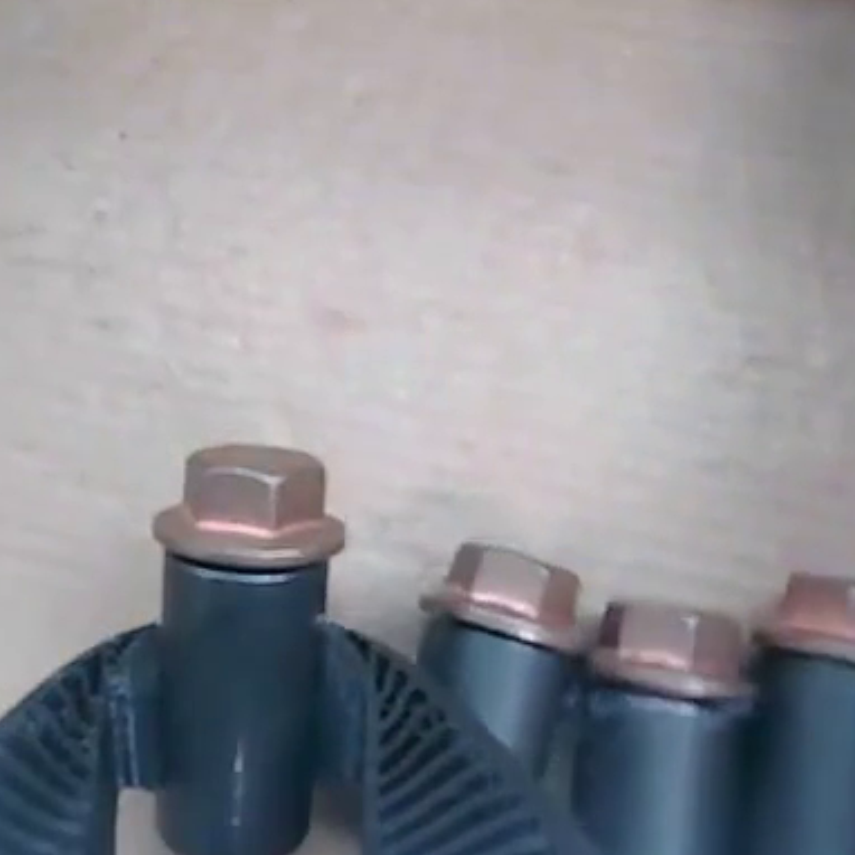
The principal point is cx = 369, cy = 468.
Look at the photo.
With the camera at the origin and axes x right, y down, z forward, what are the coordinates of the copper-coloured bolt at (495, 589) in centimeters?
(1.7, 1.5, 12.6)

